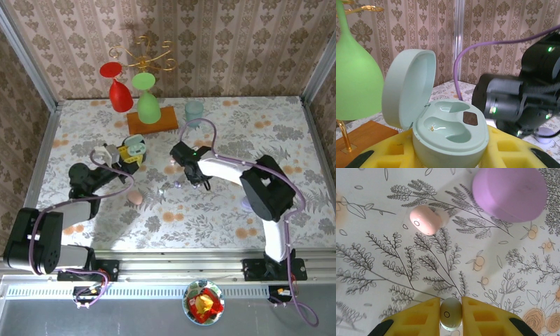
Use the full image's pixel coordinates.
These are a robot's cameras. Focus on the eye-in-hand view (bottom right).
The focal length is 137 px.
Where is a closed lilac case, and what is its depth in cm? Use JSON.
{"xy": [510, 192], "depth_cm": 9.3}
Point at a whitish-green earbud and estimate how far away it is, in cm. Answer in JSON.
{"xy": [451, 315], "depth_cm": 8.4}
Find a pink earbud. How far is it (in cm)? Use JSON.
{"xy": [425, 220], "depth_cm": 8.7}
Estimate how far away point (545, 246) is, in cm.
14.9
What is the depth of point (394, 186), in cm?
9.2
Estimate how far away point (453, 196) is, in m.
0.106
